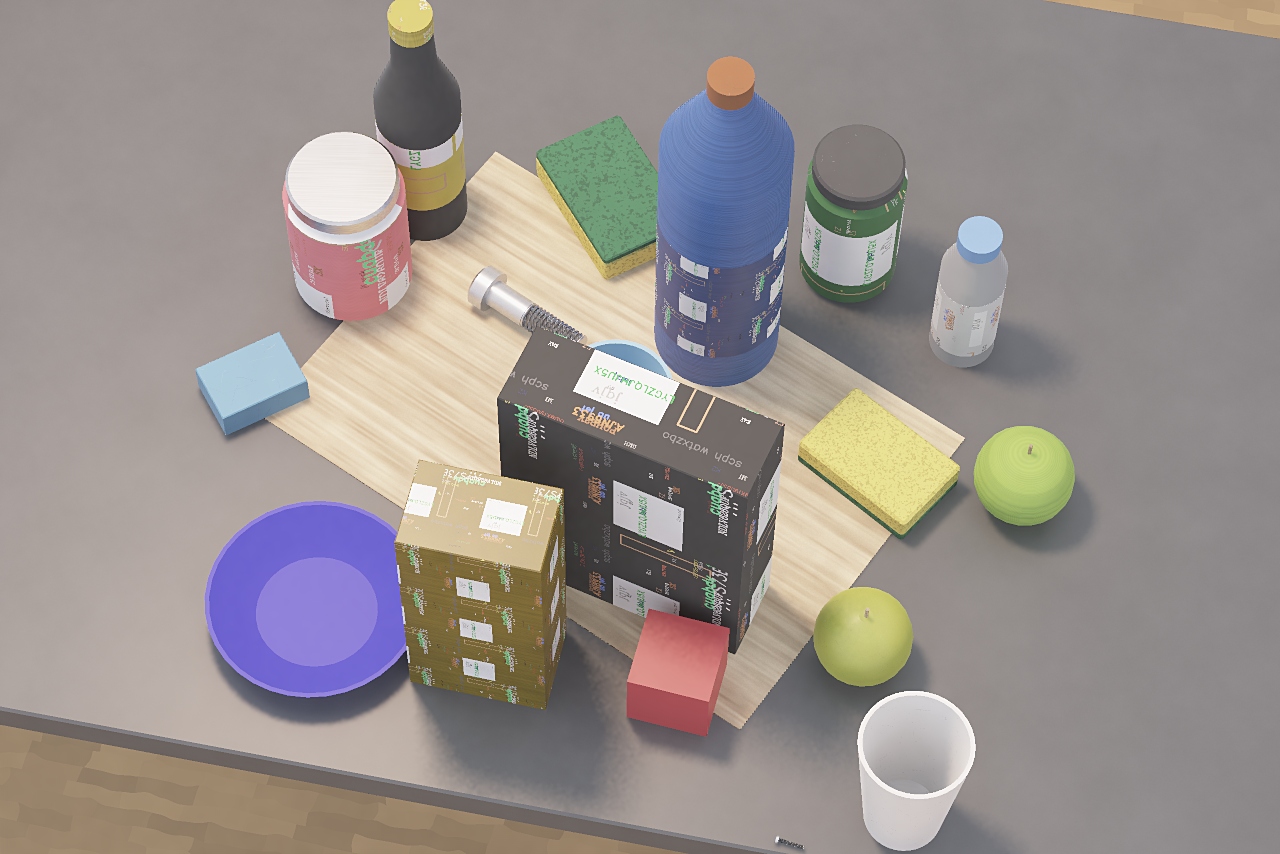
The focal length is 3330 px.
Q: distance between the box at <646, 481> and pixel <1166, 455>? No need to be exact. The distance is about 0.4 m.
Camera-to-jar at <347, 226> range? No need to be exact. I'd estimate 2.3 m.
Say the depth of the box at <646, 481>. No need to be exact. Maybe 2.1 m.
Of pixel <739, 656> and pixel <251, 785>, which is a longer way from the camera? The more distant is pixel <251, 785>.
